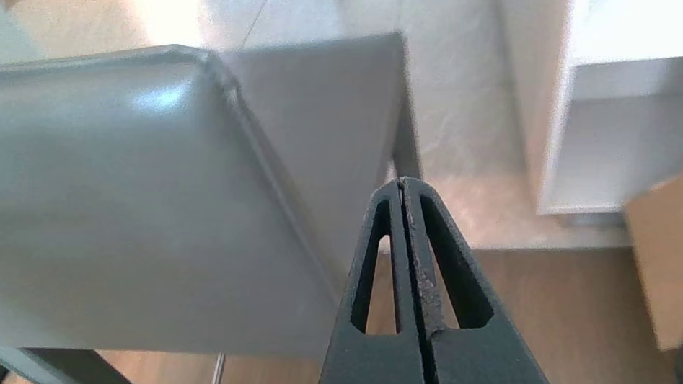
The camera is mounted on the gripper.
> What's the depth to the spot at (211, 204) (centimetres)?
roughly 21.2cm
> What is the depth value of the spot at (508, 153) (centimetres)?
roughly 114.9cm
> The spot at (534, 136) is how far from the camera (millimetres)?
roughly 927mm
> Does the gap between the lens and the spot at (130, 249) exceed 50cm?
no
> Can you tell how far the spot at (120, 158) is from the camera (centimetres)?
roughly 19.2cm
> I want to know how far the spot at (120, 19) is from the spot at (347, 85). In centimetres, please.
roughly 219.1cm
